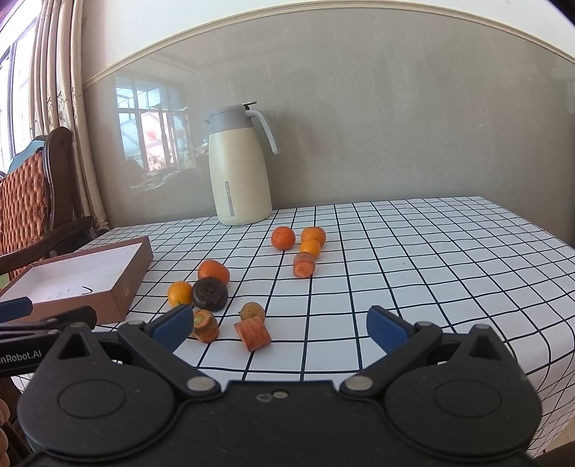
**Question:** Estimate depth: the dark wrinkled round fruit at (209, 294). Use m.
**Answer:** around 0.292 m

**Question:** Determine whether the carrot-coloured stub at (304, 265) or the spot at pixel (171, 230) is closer to the camera.
**Answer:** the carrot-coloured stub at (304, 265)

**Question:** Which lies at the greater depth: the spot at pixel (105, 262) or the small brownish fruit at (252, 311)?
**Answer:** the spot at pixel (105, 262)

**Question:** Camera-to-spot at pixel (453, 232) range? Use m.
**Answer:** around 0.399 m

